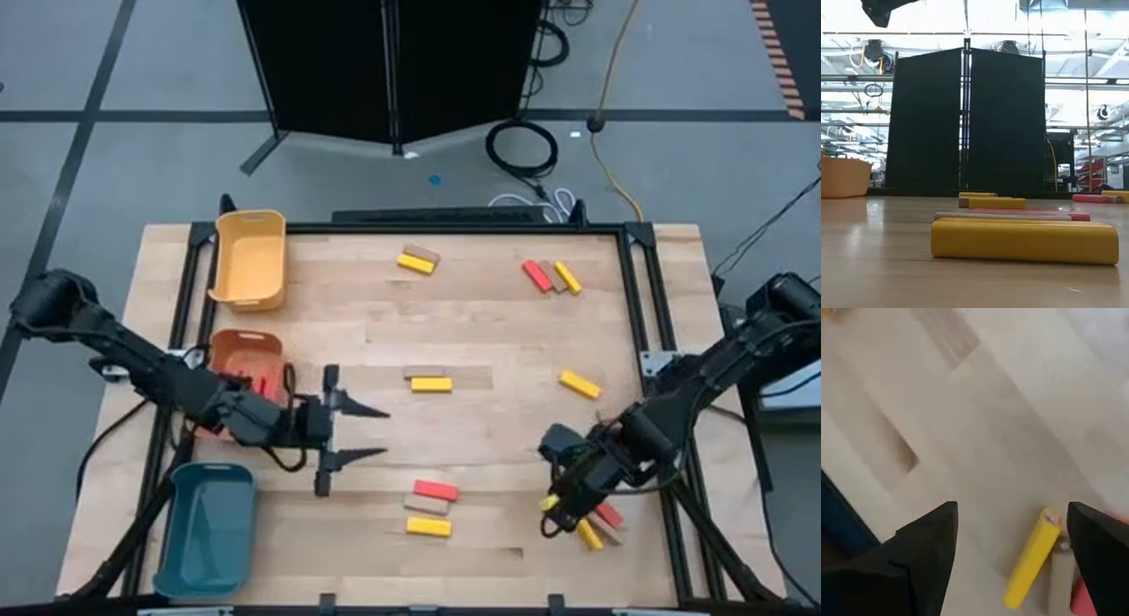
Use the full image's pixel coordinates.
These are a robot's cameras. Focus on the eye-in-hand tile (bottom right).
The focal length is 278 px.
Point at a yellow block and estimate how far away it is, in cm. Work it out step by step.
Location: (1032, 559)
Endpoints: (1022, 555), (1042, 565)
Span in pixels = sqrt((1042 - 1022)^2 + (565 - 555)^2) = 22 px
Real span: about 1.5 cm
Distance = focal length * real span / span in pixels = 278 * 1.5 / 22 = 19.0 cm
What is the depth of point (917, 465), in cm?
22.4
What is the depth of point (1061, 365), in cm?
17.0
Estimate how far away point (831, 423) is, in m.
0.24
